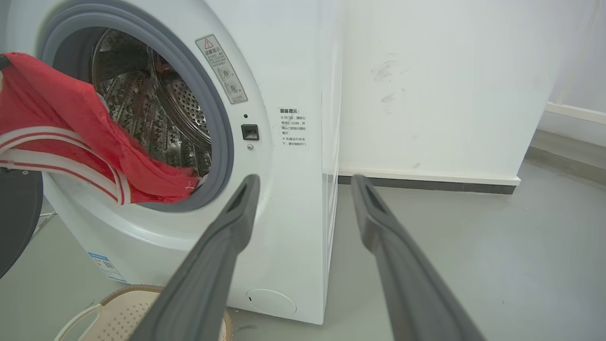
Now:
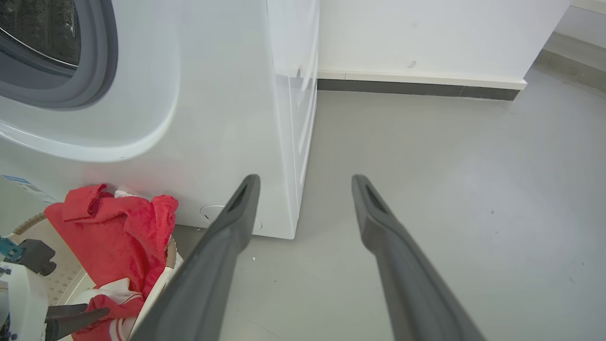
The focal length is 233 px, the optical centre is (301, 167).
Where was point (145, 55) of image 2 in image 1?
hidden
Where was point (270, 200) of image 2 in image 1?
[308, 285]
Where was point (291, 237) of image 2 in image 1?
[321, 321]
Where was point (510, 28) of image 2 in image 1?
[494, 139]
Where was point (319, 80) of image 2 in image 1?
[339, 177]
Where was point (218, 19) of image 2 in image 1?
[297, 181]
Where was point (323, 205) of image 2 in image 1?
[348, 292]
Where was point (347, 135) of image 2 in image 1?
hidden
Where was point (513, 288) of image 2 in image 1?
out of view
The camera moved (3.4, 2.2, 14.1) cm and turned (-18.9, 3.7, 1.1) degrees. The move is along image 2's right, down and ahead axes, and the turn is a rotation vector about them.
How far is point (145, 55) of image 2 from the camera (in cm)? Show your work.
Match in image 1: hidden, so can't triangulate
Depth by eye ≈ 22.0 cm
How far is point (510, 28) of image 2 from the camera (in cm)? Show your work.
Match in image 1: (494, 139)
Lens distortion: too large to triangulate
Depth by eye ≈ 62.3 cm
